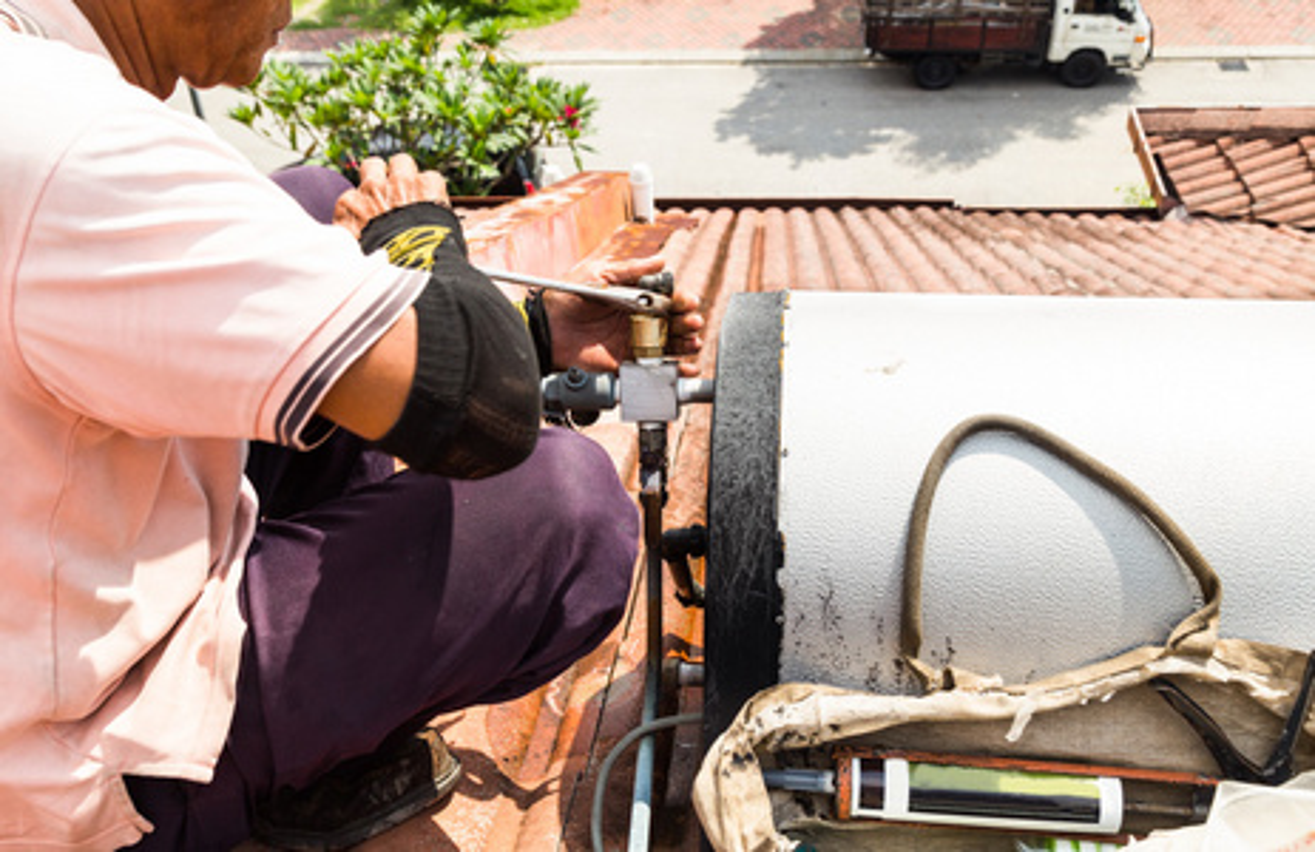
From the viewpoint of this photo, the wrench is 100.2 centimetres away.
